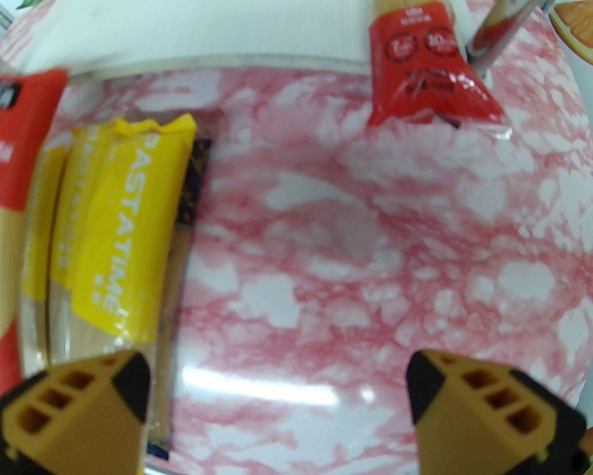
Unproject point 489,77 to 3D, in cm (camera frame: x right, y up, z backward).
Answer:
(16.2, 11.3, -17.0)

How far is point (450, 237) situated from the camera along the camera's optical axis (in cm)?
22.2

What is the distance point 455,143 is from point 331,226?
136mm

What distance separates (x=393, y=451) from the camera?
20.1 cm

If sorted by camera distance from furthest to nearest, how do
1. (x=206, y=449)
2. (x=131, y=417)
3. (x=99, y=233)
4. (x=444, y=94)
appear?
1. (x=206, y=449)
2. (x=99, y=233)
3. (x=444, y=94)
4. (x=131, y=417)

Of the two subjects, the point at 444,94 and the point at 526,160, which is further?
the point at 526,160

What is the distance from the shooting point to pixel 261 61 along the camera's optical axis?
0.192 metres

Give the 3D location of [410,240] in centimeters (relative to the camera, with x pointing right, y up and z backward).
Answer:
(10.3, -1.3, -22.5)

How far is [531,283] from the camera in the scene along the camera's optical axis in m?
0.207

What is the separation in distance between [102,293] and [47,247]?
10.9 centimetres

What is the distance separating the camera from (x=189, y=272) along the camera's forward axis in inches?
9.36

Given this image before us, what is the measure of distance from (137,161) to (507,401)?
0.741ft

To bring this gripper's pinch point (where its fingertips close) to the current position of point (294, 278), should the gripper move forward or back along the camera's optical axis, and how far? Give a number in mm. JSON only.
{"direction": "forward", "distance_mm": 140}

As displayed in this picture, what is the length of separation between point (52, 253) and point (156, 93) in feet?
0.604

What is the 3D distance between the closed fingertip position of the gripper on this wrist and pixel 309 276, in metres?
0.141

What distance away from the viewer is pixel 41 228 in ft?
0.742

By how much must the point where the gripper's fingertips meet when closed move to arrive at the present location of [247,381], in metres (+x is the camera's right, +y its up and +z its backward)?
(-0.027, -0.076, -0.132)

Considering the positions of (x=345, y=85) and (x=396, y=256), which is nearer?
(x=396, y=256)

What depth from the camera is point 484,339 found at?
0.678 feet

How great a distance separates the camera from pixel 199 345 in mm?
229

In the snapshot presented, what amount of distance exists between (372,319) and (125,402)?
190 mm

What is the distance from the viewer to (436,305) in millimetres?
216

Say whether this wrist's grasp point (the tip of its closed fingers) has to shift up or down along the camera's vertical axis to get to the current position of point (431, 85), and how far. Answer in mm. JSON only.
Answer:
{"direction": "up", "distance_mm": 121}

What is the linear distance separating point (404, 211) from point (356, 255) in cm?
5.2

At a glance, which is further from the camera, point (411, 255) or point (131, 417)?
point (411, 255)

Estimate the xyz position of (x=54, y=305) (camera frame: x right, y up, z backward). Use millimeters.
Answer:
(-205, -74, -217)

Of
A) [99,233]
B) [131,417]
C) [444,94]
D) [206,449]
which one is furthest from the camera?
[206,449]
